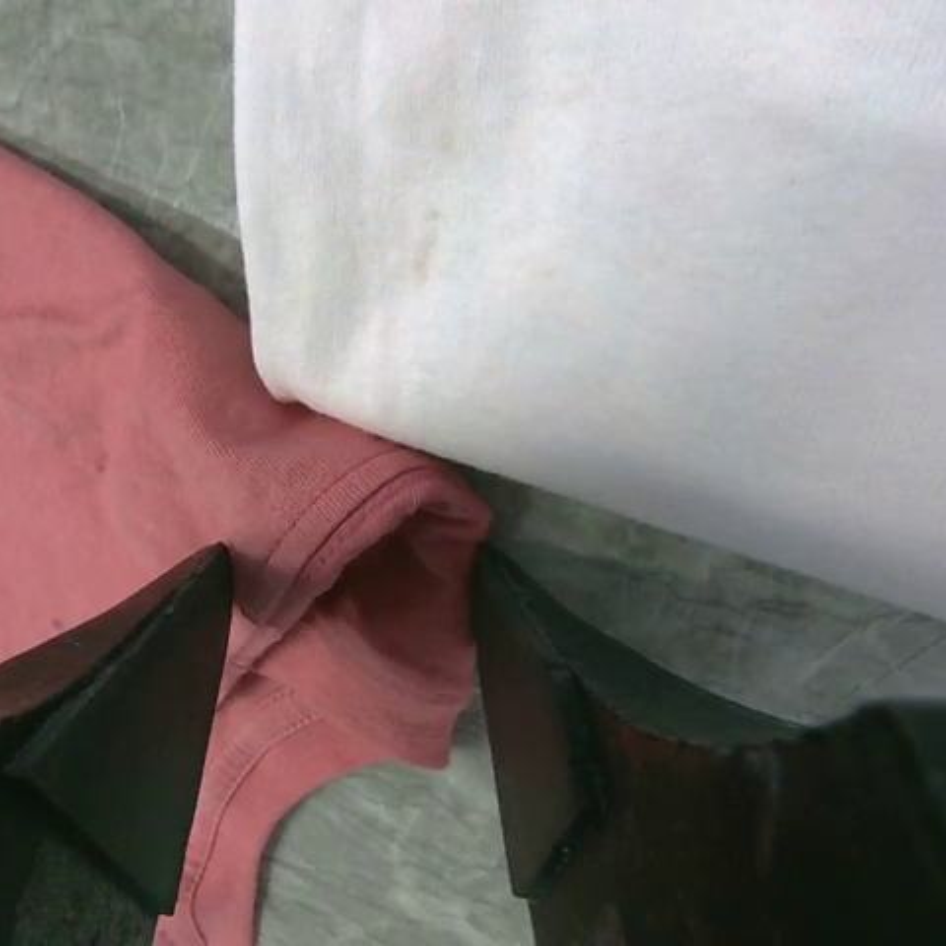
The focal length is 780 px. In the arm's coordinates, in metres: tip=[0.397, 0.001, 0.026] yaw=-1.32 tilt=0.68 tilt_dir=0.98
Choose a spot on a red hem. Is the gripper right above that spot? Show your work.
Red hem: pixel (363, 503)
Spot straight below the gripper: (350, 565)
Error right in the picture ≈ 0.011 m
Error up in the picture ≈ 0.020 m
Picture right, in the arm's axes = (cos(yaw), sin(yaw)) = (cos(-1.32), sin(-1.32)) = (0.248, -0.969)
Picture up, in the arm's axes = (-sin(yaw), cos(yaw)) = (0.969, 0.248)
Move = error right × picture right + error up × picture up = 0.011 × (0.248, -0.969) + 0.020 × (0.969, 0.248) = (0.022, -0.006) m
New position = tip + move = (0.397, 0.001) + (0.022, -0.006) = (0.419, -0.005) m
Length of the move = √(0.022² + (-0.006)²) = 0.023 m
Lined up (within 0.02 m)? 0.023 ≥ 0.02, so no
